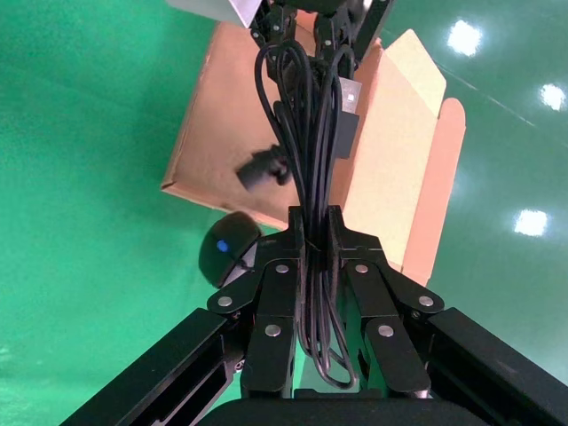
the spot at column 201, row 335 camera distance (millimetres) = 89
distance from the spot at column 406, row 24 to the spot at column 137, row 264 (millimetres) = 443
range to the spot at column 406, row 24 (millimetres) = 506
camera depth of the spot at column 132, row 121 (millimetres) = 357
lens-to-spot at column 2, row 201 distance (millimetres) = 314
